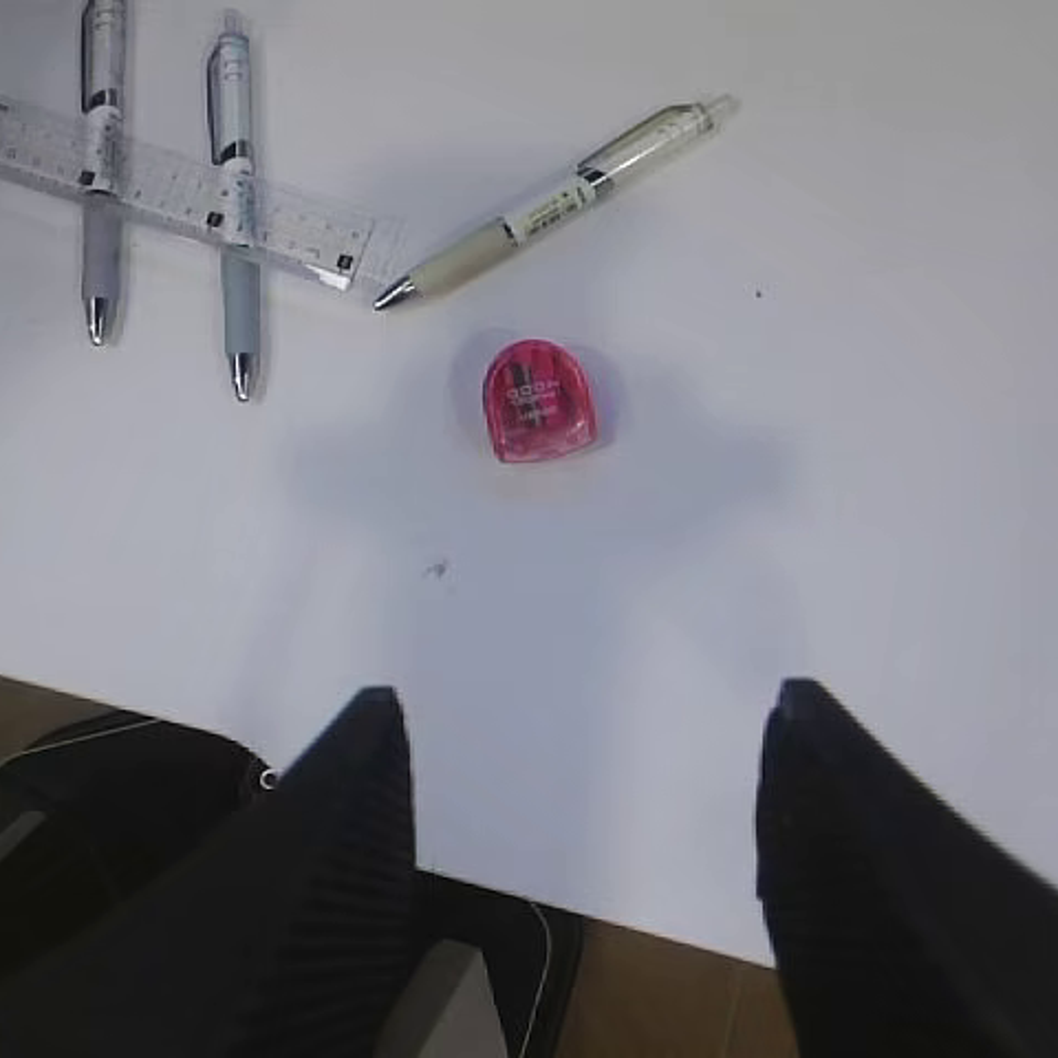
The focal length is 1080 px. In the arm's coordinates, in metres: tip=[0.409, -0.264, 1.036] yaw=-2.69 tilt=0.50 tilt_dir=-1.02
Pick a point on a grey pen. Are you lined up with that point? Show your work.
Grey pen: pixel (228, 67)
Where the gripper would land: (604, 612)
Offset right in the picture: about -0.138 m
Offset up in the picture: about 0.199 m
Picture right, in the arm's axes = (cos(yaw), sin(yaw)) = (cos(-2.69), sin(-2.69)) = (-0.900, -0.436)
Picture up, in the arm's axes = (-sin(yaw), cos(yaw)) = (0.436, -0.900)
Move = offset right * picture right + offset up * picture up = -0.138 * (-0.900, -0.436) + 0.199 * (0.436, -0.900) = (0.211, -0.119) m
Goal = tip + move = (0.409, -0.264) + (0.211, -0.119) = (0.620, -0.383) m
Length of the move = sqrt(0.211^2 + (-0.119)^2) = 0.242 m
Lined up (within 0.02 m)? 0.242 >= 0.02, so no
